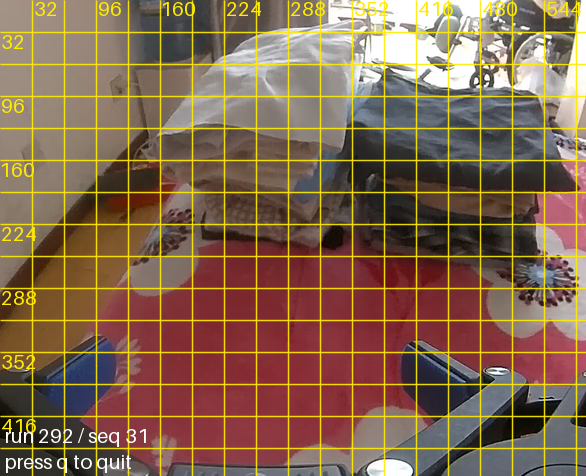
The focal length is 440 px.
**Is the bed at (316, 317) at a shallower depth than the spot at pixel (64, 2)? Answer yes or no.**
yes

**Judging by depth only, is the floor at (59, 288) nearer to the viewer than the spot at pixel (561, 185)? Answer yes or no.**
no

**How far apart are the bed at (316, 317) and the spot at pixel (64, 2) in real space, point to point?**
approximately 124.6 cm

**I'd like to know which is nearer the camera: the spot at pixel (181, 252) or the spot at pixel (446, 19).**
the spot at pixel (181, 252)

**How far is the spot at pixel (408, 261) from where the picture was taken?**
approximately 58.5 cm

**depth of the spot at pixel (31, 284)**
approximately 119.8 cm

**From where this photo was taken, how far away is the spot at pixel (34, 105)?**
approximately 110.8 cm

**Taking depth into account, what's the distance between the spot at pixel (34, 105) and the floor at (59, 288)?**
approximately 55.3 cm

